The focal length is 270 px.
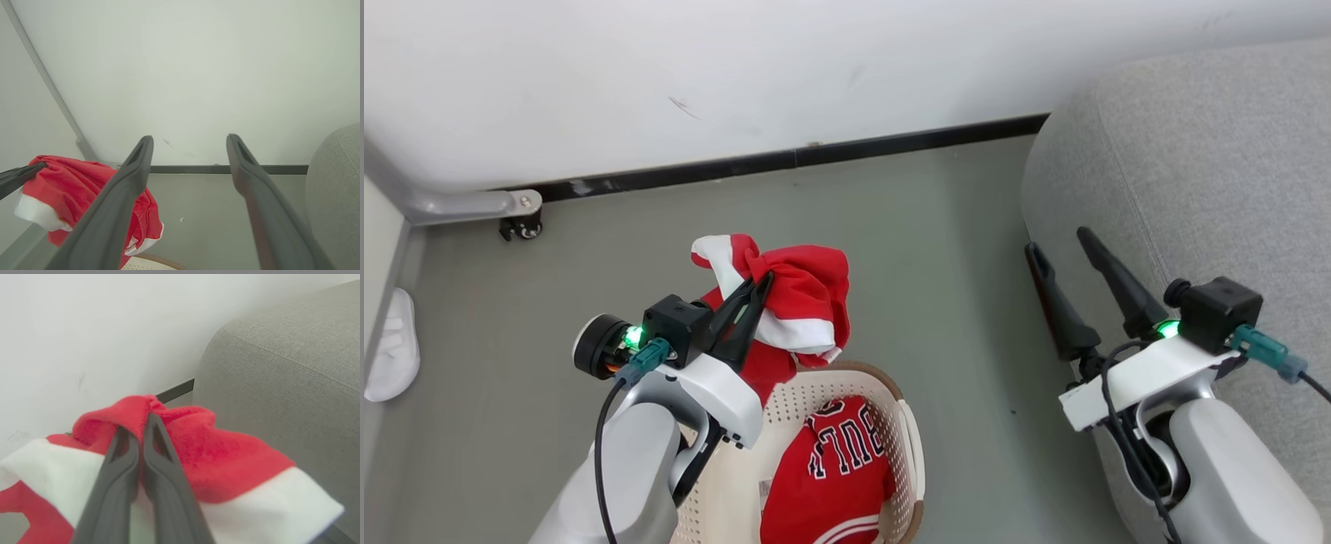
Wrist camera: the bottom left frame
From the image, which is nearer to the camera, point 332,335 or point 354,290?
point 332,335

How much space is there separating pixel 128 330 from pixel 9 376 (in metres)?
0.292

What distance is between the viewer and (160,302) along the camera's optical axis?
65.7 cm

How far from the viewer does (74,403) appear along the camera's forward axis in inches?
25.88

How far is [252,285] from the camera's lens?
33.01 inches

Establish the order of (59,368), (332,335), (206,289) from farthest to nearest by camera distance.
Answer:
(206,289) > (59,368) > (332,335)

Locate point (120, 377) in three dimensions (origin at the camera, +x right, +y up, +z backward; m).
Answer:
(-0.161, 0.084, -0.712)

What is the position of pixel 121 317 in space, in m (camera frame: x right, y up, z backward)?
(-0.137, 0.213, -0.608)

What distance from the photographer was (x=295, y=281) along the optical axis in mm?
971

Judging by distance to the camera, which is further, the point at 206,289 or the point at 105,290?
the point at 206,289

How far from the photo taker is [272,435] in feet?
1.675

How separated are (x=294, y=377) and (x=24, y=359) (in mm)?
507

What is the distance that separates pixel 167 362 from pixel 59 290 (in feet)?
1.254

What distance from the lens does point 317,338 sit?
467mm

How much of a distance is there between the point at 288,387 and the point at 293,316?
0.164 metres

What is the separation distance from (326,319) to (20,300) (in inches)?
22.24

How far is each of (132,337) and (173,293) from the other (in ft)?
0.501

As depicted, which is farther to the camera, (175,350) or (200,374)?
(175,350)

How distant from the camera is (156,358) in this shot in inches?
30.03

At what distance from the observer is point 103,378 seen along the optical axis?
2.217 feet

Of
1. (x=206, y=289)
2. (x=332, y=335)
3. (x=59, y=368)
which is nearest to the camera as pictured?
(x=332, y=335)

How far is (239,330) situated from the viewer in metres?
0.538

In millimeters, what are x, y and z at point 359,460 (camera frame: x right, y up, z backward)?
(247, -70, -407)
